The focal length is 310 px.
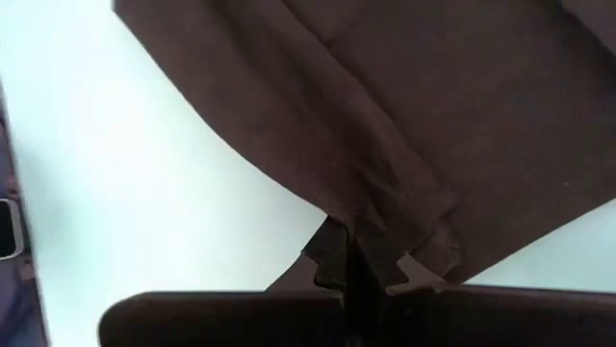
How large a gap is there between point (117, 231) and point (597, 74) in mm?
268

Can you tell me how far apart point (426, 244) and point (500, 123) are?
0.056 metres

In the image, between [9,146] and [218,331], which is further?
[9,146]

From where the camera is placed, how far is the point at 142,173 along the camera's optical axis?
0.199m

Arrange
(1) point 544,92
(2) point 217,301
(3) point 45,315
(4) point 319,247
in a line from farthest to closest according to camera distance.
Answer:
(3) point 45,315 → (1) point 544,92 → (4) point 319,247 → (2) point 217,301

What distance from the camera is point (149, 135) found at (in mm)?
194

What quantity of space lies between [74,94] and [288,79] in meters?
0.173

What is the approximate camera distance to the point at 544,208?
0.388 feet

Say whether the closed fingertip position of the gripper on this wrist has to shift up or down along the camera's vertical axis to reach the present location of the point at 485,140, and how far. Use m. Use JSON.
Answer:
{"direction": "up", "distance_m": 0.032}

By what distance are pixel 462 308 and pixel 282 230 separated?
0.131m

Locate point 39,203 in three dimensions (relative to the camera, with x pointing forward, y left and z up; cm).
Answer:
(23.7, 21.1, -2.3)

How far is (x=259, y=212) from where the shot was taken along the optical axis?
0.166m

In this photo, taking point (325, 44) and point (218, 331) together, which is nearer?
point (218, 331)

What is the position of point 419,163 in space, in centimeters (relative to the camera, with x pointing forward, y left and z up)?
(13.2, -4.5, 0.5)

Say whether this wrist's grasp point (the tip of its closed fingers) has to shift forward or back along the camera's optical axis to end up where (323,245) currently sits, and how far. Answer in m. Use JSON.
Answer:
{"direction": "back", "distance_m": 0.031}

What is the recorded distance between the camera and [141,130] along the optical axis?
0.197 m

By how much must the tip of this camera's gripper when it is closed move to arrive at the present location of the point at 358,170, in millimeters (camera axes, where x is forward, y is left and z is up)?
(28, -10, 20)

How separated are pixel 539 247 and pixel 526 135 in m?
0.044

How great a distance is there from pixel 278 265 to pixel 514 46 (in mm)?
144

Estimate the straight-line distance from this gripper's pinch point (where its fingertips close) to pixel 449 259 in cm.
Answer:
5.3

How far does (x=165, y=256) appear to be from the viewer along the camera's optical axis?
19.6 centimetres

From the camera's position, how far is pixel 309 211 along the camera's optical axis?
0.153 metres

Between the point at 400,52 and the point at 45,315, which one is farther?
the point at 45,315

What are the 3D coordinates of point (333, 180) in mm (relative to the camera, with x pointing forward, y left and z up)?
(136, -9, -3)

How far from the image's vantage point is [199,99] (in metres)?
0.160

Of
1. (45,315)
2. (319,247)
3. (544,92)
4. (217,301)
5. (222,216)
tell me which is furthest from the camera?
(45,315)

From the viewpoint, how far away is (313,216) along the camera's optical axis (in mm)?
153
